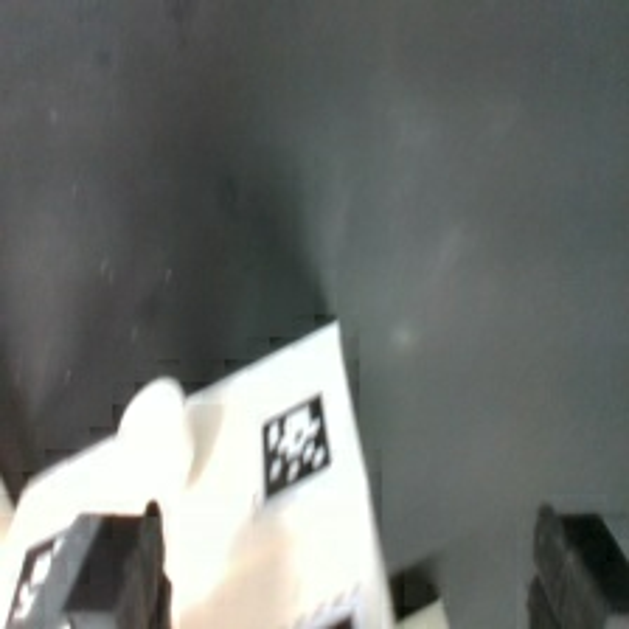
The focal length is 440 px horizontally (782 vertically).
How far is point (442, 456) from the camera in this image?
0.613 ft

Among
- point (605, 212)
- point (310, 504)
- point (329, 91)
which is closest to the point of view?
point (310, 504)

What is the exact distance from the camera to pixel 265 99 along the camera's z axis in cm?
13.4

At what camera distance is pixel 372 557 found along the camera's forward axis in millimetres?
104

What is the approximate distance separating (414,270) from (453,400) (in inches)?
1.58

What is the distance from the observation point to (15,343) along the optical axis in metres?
0.143

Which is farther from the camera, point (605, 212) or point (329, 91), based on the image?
point (605, 212)

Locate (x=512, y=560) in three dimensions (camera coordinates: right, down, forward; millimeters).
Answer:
(93, 68, 213)

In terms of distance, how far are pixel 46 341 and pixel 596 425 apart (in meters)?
0.219

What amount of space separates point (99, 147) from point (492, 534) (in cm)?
18.4

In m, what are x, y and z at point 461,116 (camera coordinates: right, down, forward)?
(0.047, -0.036, 0.146)

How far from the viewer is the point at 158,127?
13.1cm

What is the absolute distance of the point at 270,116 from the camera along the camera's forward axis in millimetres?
136

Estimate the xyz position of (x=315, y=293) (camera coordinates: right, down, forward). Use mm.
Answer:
(-1, -3, 155)

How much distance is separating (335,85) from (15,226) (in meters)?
0.099

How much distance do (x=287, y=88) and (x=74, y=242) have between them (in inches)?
2.78

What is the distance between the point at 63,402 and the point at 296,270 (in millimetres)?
83

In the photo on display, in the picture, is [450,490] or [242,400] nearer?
[242,400]

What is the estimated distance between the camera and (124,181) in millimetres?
134

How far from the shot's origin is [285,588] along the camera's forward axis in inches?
4.13

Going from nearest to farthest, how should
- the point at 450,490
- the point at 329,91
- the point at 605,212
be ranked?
1. the point at 329,91
2. the point at 605,212
3. the point at 450,490

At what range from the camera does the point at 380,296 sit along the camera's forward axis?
0.160 m

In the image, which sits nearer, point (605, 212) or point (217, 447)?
point (217, 447)
